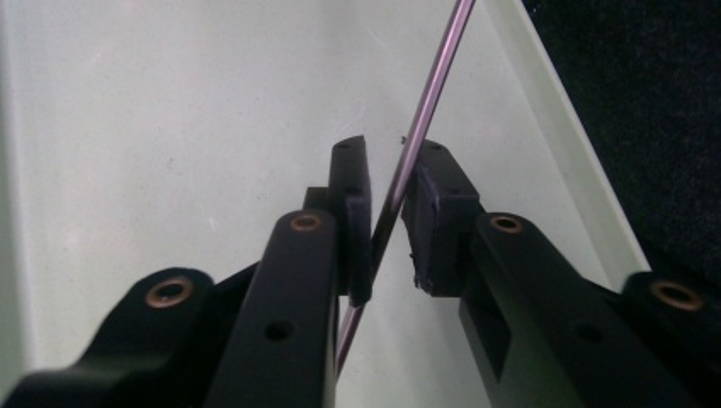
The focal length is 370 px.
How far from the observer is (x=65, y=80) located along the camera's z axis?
0.20 m

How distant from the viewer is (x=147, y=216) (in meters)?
0.18

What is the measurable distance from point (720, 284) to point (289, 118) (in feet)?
0.73

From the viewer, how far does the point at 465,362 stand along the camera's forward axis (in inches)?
5.61

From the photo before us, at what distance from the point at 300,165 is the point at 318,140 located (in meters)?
0.01

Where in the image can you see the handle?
(425, 109)

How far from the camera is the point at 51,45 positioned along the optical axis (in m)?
0.20

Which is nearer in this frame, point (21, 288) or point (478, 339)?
point (478, 339)

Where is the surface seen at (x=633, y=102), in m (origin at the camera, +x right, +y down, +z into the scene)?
(0.127, -0.047, 0.169)

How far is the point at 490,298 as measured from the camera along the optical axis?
7.7cm

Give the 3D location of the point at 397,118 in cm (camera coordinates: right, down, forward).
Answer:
(1.7, -3.8, 16.6)

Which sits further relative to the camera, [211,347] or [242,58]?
[242,58]

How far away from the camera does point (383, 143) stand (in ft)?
0.54

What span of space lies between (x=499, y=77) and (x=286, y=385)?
0.518 ft

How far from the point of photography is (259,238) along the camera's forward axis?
0.542ft

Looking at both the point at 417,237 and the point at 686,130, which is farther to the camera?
the point at 686,130

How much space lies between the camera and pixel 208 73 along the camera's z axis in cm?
18.6

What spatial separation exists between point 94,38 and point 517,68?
0.729ft
